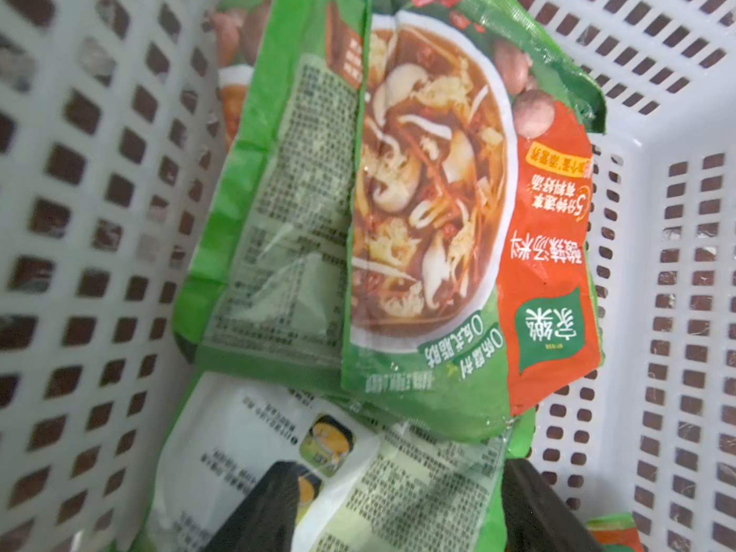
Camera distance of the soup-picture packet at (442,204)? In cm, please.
It's roughly 12.1 centimetres from the lens.
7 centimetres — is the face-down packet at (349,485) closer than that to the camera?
No
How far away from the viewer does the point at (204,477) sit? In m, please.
Around 0.106 metres.
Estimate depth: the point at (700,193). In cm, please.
I'd say 15.1 centimetres.
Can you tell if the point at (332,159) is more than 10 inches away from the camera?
No
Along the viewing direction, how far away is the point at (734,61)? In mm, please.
Maybe 132 millimetres.
